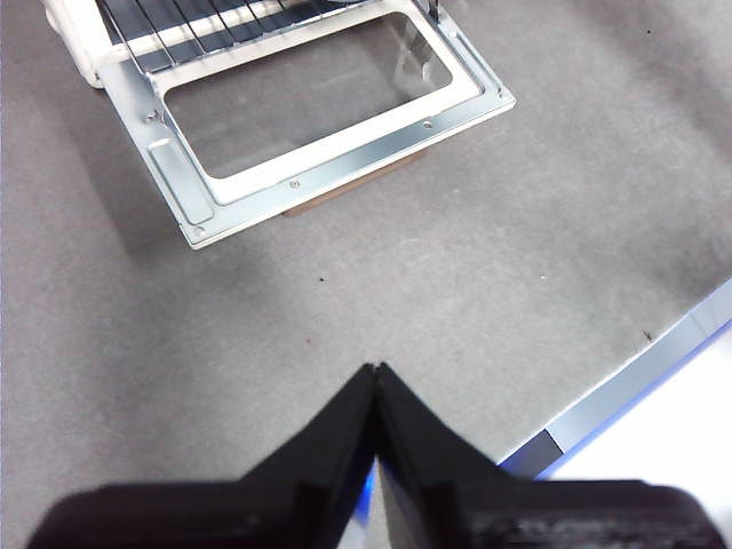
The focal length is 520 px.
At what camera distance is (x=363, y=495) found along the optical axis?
0.105 meters

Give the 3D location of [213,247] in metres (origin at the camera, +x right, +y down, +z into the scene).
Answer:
(-0.123, -0.021, 0.398)

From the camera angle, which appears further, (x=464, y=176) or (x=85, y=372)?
(x=464, y=176)

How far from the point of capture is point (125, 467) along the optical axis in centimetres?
33.8

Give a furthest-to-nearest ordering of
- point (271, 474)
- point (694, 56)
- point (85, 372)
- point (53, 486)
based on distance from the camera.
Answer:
point (694, 56), point (85, 372), point (53, 486), point (271, 474)

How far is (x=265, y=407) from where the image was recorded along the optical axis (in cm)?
36.4

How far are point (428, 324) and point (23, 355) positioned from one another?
0.284m

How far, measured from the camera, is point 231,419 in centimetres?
35.8

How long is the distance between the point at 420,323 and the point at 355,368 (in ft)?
0.206

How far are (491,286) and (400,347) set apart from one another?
0.093 meters

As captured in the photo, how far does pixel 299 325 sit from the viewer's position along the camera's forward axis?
1.273 feet

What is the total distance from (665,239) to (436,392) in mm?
259

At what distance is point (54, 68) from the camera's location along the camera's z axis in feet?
1.404

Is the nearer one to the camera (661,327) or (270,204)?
(270,204)

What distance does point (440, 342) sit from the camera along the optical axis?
0.401m

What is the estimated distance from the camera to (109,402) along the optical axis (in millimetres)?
349

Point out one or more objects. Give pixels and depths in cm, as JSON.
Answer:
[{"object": "oven", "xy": [286, 114], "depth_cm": 45.0}]

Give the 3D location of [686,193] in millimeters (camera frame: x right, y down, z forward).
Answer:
(294, -77, 491)
